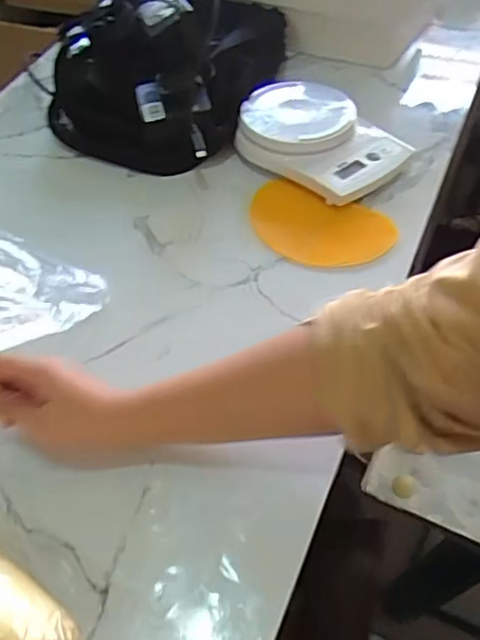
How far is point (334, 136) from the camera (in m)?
0.62
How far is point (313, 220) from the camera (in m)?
0.59
